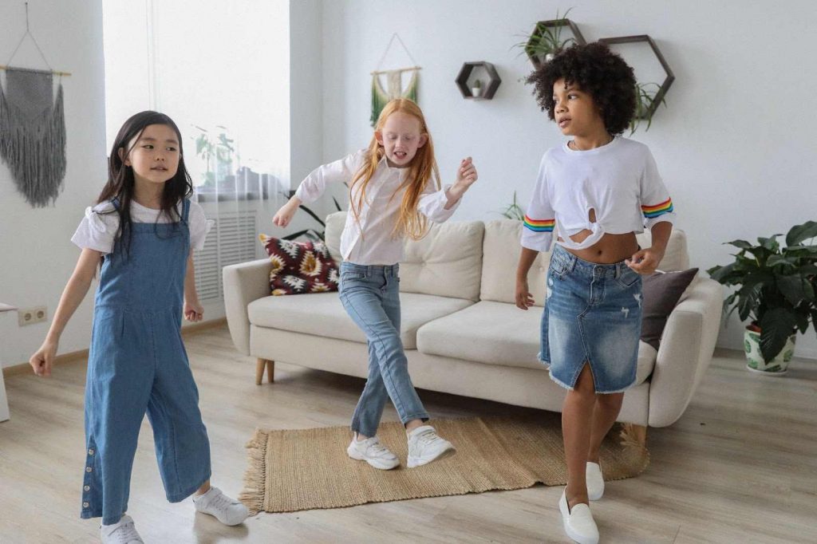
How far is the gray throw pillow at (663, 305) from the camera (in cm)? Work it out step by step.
Endpoints: (697, 267), (654, 349)
Real span ≈ 33.3 cm
Span in the image = √((697 − 654)² + (349 − 267)²) = 93 px
Focal length ≈ 720 px
Depth = focal length × real span ÷ span in the image = 720 × 33.3 ÷ 93 = 257.8 cm
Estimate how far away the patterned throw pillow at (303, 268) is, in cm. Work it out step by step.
Endpoints: (269, 271), (339, 271)
Real span ≈ 33.1 cm
Span in the image = 339 − 269 = 70 px
Depth = focal length × real span ÷ span in the image = 720 × 33.1 ÷ 70 = 340.5 cm
